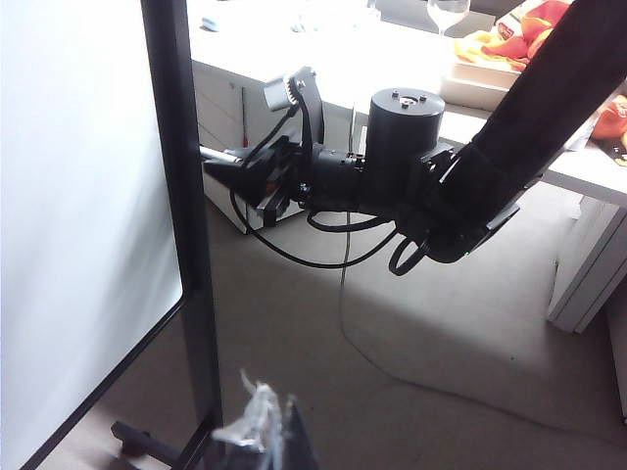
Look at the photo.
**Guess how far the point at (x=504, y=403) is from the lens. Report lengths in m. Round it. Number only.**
1.2

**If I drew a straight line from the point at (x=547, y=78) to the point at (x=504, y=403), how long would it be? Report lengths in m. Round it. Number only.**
1.2

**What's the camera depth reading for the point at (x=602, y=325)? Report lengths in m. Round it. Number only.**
1.5

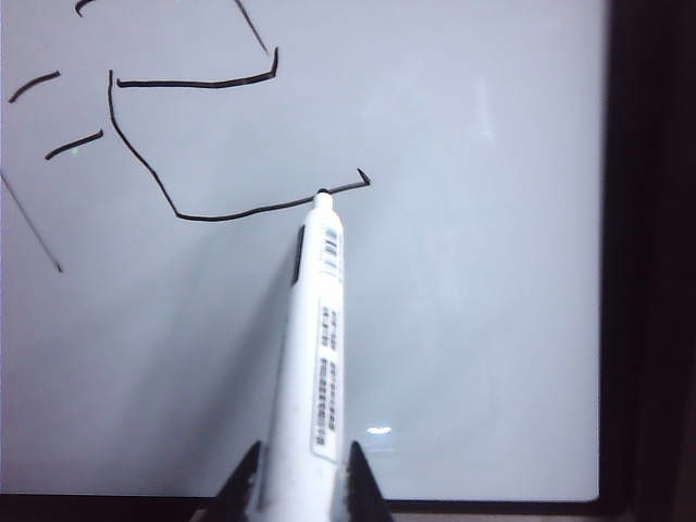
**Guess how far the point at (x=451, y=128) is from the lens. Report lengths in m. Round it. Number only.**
0.2

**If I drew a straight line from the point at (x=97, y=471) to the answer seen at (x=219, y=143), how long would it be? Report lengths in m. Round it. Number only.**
0.3

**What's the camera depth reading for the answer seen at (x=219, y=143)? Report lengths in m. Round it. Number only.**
0.2

